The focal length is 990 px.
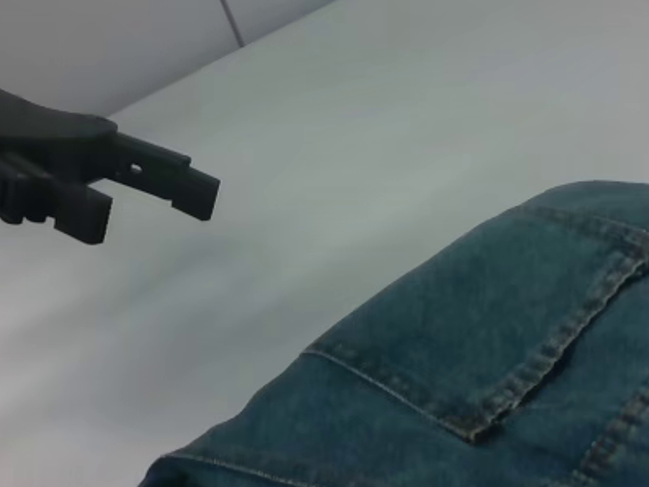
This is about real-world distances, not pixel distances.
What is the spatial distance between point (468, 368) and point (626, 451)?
0.07 metres

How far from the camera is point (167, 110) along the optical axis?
0.79 metres

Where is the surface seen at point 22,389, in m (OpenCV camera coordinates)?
(-0.158, 0.076, 0.518)

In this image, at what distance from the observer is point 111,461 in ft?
1.44

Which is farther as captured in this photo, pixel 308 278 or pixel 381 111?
pixel 381 111

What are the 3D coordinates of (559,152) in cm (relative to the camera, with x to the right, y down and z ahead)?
(12.4, -4.8, 52.2)

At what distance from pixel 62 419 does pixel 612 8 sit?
0.43 meters

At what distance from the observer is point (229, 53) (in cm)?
85.3

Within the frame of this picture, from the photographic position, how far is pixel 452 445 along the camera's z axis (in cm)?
35.3

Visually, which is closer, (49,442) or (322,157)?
(49,442)

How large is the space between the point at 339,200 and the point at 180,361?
0.458 feet

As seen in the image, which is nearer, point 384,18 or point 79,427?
point 79,427

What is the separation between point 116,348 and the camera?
518mm

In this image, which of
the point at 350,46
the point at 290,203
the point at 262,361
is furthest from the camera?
the point at 350,46

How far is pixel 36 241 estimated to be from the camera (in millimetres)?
672

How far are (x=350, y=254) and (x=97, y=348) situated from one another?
0.14 meters

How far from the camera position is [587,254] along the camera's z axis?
0.41m

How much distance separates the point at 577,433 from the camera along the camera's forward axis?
1.117 feet

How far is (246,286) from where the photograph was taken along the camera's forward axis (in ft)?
1.72

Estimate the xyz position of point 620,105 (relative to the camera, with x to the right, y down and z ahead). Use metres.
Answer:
(0.161, -0.075, 0.541)

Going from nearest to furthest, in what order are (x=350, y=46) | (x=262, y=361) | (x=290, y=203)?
(x=262, y=361)
(x=290, y=203)
(x=350, y=46)

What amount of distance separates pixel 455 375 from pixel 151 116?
18.95 inches

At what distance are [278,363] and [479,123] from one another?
21.0cm
